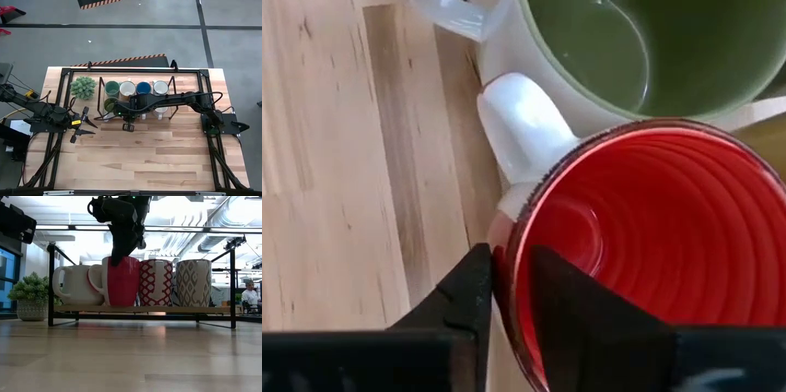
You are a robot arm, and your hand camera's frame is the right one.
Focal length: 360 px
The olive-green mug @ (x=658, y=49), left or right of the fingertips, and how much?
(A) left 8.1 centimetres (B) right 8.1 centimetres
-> (B)
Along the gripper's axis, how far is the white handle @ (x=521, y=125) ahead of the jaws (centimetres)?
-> 1.1 centimetres
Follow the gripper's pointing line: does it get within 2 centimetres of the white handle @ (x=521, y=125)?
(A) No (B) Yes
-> (A)
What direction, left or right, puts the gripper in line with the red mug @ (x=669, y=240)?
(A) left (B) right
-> (B)
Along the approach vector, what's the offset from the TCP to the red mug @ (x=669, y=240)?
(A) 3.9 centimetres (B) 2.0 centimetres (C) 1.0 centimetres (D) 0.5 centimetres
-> (B)
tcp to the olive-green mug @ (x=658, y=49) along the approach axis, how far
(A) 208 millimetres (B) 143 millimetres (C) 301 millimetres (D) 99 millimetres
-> (D)
